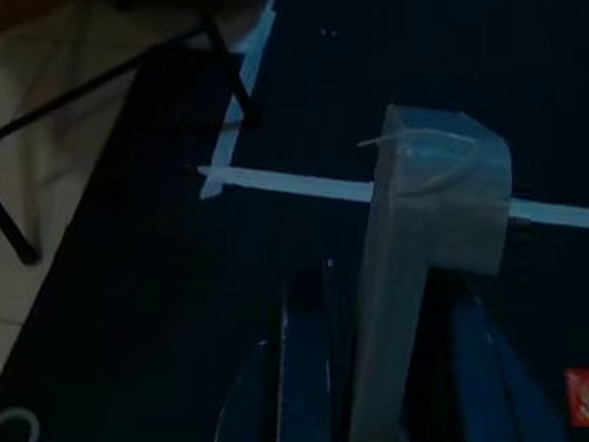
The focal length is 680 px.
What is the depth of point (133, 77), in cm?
113.1
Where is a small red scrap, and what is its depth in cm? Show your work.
Location: (586, 395)
Opposite edges: (581, 369), (588, 425)
Span in the image = √((588 − 581)² + (425 − 369)²) = 56 px
Physical span ≈ 6.4 cm
Distance from the camera = focal length × physical span / span in the image = 680 × 6.4 / 56 = 77.7 cm
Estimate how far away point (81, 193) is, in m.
0.991
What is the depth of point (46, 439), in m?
0.779
